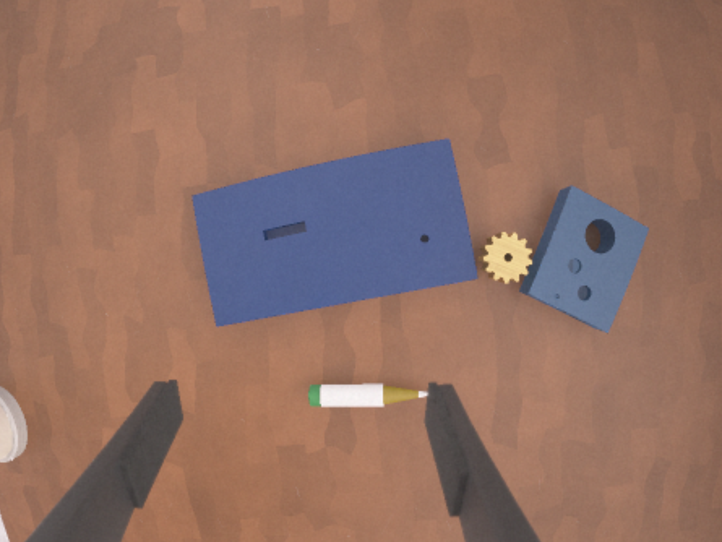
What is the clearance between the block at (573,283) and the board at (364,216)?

about 38 millimetres

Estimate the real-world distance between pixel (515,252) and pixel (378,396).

about 155 millimetres

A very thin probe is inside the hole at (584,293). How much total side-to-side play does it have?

about 12 millimetres

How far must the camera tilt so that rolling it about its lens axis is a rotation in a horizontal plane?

about 5 degrees

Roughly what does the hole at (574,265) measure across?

about 12 millimetres

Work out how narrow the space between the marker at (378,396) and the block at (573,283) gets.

about 109 millimetres

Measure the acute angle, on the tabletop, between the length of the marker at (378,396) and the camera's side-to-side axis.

about 2 degrees

